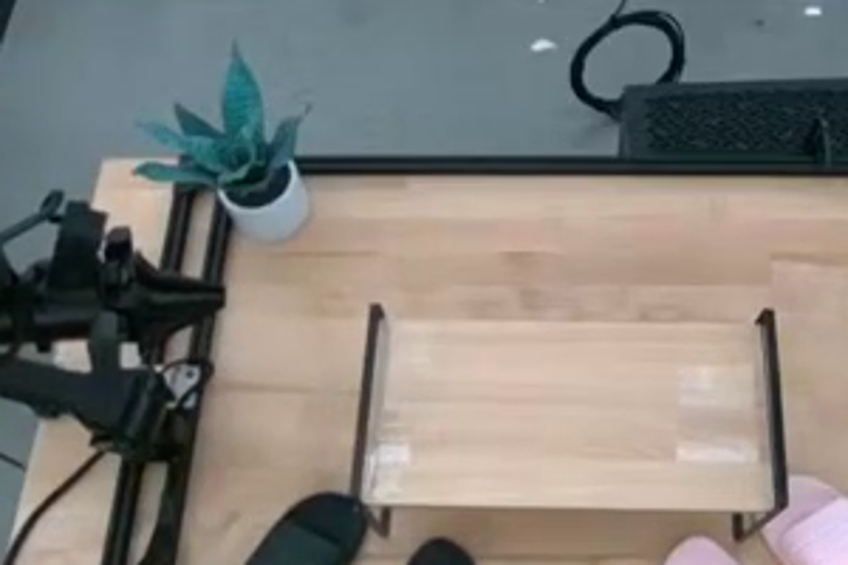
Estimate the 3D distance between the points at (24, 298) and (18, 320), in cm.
1.8
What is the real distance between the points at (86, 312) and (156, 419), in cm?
25.2
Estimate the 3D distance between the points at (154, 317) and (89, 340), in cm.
8.2
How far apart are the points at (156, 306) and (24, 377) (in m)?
0.286
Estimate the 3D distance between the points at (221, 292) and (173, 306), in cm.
5.0
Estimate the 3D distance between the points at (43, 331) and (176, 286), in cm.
10.6
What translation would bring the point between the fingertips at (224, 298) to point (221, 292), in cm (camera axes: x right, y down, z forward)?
-0.4, -0.5, 0.4
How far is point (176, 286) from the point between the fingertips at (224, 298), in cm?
4.0
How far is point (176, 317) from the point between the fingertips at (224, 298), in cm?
4.4
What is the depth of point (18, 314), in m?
0.693
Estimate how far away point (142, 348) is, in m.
0.721
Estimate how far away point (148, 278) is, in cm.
75.3
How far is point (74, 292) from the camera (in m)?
0.695
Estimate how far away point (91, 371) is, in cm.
66.6
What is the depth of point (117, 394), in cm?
68.0
